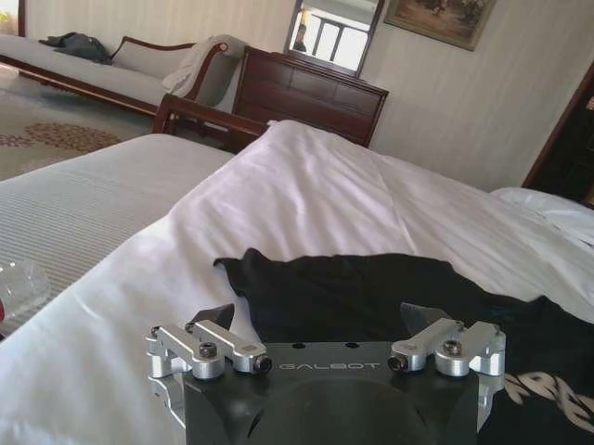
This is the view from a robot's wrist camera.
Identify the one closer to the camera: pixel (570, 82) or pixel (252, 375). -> pixel (252, 375)
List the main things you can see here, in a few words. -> Bed, black shirt, gripper, dresser, mirror, framed picture, chaise, rug
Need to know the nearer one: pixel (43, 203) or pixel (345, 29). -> pixel (43, 203)
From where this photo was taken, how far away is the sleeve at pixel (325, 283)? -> 0.45 meters
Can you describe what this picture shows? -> A robot gripper is held over a black garment with light lettering lying on a white bed, with wooden furniture along the wall behind.
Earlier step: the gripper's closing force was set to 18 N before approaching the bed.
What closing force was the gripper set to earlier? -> The closing force was set to 18 N.
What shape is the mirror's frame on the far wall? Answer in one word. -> Rectangular
